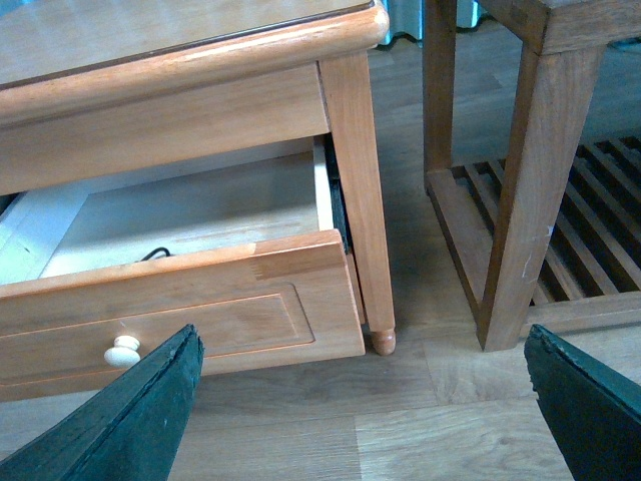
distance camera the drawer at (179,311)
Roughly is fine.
around 0.29m
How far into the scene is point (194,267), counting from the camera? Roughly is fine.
around 0.26m
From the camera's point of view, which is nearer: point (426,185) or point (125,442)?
point (125,442)
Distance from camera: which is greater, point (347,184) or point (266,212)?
point (266,212)
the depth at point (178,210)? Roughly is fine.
around 0.49m
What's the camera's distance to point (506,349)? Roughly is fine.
around 0.60m
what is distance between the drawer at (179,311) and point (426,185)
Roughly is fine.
around 0.67m
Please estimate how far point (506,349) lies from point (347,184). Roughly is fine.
around 0.40m
